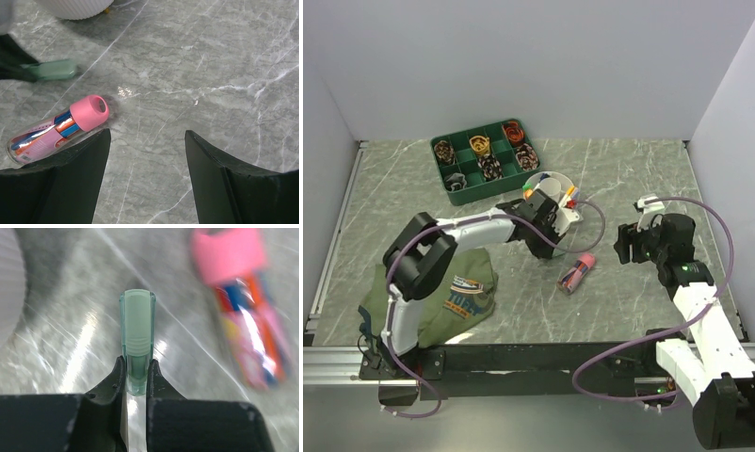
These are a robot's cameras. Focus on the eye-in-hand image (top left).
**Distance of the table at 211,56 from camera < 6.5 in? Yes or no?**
no

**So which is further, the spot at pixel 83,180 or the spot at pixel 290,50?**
spot at pixel 290,50

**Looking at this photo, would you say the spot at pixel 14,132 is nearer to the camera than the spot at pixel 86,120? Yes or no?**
no

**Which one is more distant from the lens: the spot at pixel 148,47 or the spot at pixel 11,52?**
spot at pixel 148,47

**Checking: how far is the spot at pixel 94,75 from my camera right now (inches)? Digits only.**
10.9

